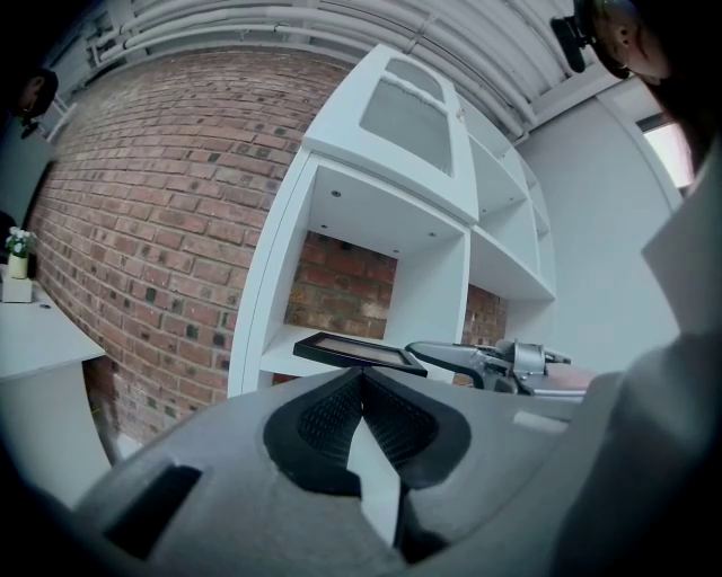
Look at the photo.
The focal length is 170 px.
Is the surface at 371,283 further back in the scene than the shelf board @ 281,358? yep
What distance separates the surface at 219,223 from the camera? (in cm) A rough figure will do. 39 centimeters
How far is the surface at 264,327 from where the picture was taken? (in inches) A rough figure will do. 6 inches
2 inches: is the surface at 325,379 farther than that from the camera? yep
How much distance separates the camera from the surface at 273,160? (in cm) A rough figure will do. 44 centimeters
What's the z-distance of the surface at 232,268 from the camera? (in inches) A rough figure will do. 16 inches
